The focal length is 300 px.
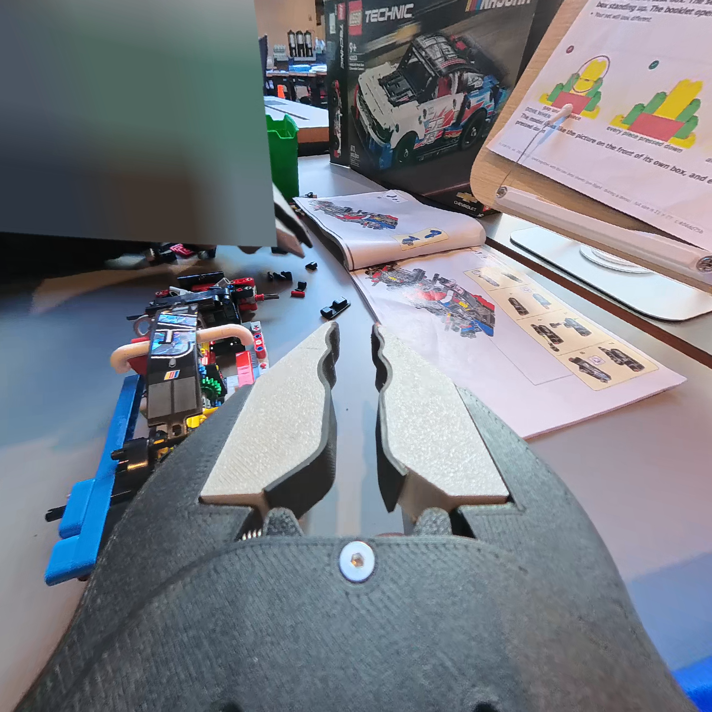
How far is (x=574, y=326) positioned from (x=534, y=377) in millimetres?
90

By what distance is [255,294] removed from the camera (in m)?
0.291

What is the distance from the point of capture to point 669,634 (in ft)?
0.432

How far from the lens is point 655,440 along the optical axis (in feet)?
0.655

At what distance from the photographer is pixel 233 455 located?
72mm

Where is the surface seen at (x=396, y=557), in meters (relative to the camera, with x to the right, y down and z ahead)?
(0.007, 0.034, 0.050)

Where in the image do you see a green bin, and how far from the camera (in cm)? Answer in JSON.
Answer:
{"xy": [283, 154], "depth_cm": 48.9}

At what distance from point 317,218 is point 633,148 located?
33.8 cm

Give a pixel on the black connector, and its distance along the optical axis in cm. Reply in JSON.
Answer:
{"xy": [334, 307], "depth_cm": 30.1}

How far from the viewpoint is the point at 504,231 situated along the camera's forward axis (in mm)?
446

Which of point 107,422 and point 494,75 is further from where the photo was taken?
point 494,75

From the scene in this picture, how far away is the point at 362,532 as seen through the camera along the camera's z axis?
0.527 ft

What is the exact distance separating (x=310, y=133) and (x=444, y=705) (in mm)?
970

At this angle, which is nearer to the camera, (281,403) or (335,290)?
(281,403)

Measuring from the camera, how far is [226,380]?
219mm

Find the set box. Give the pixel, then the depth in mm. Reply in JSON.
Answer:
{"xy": [424, 96], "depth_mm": 482}

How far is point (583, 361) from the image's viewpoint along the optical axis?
9.78 inches

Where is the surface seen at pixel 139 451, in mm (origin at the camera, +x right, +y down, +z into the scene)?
(-98, 43, 135)

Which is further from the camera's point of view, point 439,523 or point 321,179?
point 321,179

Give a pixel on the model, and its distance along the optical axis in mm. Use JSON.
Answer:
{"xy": [185, 354], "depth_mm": 161}

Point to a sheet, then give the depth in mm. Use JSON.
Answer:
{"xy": [616, 135], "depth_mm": 276}

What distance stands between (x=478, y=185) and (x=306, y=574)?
445mm
